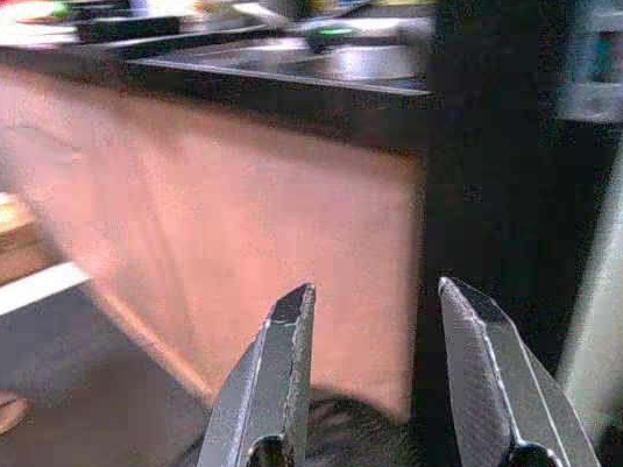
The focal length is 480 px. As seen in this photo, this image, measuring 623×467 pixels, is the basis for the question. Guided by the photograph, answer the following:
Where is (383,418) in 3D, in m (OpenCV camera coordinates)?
(0.071, 0.183, 0.462)

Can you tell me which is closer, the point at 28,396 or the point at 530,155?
the point at 530,155

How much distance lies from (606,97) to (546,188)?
0.198 ft

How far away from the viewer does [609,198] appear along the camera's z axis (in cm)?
28.7

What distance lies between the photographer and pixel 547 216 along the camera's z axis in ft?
0.974

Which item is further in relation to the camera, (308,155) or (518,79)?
(308,155)

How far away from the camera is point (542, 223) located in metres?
0.300

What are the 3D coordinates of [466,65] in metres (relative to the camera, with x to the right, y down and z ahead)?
(0.093, -0.101, 0.283)

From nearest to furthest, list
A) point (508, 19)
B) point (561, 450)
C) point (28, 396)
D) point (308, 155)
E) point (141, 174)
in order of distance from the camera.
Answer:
point (561, 450), point (508, 19), point (308, 155), point (141, 174), point (28, 396)

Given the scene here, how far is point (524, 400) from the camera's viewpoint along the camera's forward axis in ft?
0.230

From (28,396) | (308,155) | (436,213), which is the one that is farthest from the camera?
(28,396)

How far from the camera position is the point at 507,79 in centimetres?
27.3

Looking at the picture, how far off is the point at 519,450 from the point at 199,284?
780 mm

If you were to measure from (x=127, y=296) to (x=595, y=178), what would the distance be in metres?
0.991

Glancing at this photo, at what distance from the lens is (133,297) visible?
103.9cm

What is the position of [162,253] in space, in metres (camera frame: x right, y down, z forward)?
(-0.270, 0.037, 0.856)

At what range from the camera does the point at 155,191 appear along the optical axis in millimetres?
791

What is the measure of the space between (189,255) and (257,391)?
74.9cm

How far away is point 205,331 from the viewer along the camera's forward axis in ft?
2.828

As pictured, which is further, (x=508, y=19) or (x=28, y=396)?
(x=28, y=396)

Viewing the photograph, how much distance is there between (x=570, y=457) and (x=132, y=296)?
1.075 m

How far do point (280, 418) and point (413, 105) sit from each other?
318 mm

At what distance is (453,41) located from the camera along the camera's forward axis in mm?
282
